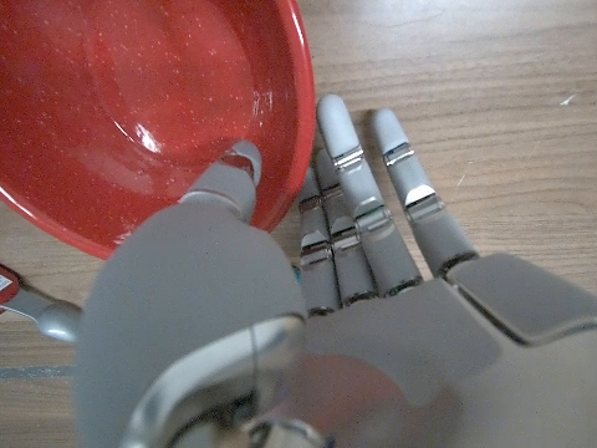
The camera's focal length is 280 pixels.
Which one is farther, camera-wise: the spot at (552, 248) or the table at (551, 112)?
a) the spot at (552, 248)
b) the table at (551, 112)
a
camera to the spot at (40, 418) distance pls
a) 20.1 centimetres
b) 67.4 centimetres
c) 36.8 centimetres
c
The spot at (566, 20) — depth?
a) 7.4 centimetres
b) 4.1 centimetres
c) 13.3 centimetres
c
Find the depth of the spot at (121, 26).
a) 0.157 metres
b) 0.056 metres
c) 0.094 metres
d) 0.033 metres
a
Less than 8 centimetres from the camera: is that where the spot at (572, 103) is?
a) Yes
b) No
b
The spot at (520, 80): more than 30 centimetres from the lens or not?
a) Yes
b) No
b
